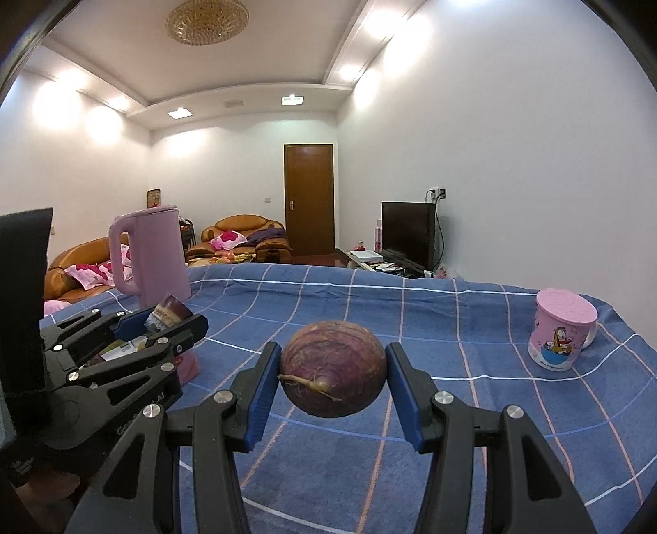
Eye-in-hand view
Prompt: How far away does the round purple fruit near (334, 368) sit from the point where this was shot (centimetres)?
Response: Approximately 9.4 centimetres

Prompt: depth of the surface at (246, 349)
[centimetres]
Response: Approximately 32.3 centimetres

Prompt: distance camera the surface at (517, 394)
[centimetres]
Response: Approximately 20.1 centimetres

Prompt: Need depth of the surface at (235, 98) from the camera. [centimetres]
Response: Approximately 298.5 centimetres

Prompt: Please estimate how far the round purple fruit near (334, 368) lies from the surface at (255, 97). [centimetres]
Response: Approximately 440.0 centimetres

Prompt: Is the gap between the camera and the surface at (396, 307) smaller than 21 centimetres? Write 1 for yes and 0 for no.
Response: 0

